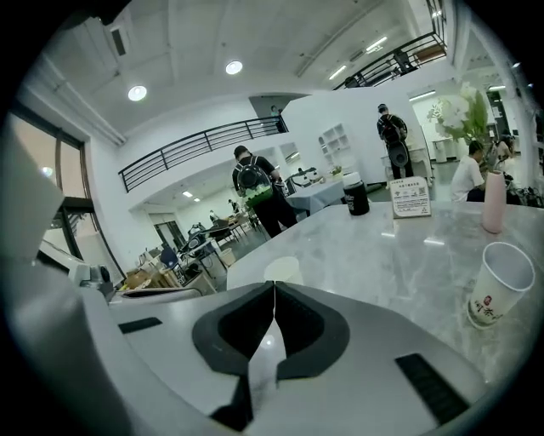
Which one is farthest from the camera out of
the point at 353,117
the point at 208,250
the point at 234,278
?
the point at 353,117

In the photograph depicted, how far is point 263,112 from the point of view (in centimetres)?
413.1

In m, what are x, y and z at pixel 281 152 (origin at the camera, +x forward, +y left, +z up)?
(4.367, -0.235, 2.499)

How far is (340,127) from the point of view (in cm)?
267.9

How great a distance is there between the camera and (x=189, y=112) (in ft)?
9.825

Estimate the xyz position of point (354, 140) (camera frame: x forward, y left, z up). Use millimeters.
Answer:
(2607, -1966, 2006)

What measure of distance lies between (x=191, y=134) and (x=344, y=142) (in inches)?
175.22

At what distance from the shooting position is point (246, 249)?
276.0 cm

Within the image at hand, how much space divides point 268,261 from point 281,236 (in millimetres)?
186

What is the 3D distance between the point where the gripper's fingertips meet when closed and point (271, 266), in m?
0.160

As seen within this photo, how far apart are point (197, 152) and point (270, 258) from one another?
428.9 cm

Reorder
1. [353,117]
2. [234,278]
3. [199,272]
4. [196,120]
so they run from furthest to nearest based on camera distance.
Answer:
[196,120], [353,117], [199,272], [234,278]

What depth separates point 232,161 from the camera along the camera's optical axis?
3.710 m

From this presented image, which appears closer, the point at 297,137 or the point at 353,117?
the point at 353,117

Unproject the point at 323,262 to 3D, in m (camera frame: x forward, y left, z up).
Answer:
(0.308, -0.123, -0.108)

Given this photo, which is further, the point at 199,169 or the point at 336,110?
the point at 199,169

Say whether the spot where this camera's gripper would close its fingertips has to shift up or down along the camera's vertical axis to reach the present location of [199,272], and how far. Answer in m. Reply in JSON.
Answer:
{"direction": "down", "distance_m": 0.610}

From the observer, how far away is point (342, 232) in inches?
15.61

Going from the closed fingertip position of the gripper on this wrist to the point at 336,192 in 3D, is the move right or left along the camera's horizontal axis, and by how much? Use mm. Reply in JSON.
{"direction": "right", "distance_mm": 640}

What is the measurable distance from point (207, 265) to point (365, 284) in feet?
8.632

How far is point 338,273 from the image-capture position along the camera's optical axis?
252 millimetres

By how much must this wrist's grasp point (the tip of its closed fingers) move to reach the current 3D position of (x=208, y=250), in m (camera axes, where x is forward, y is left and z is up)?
(1.916, 1.134, -0.468)

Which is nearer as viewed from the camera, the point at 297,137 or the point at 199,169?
the point at 199,169

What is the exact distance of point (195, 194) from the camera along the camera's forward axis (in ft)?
14.908

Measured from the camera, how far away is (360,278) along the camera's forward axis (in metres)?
0.213

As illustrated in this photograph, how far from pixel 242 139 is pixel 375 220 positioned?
4616mm

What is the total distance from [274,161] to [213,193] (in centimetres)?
277.0
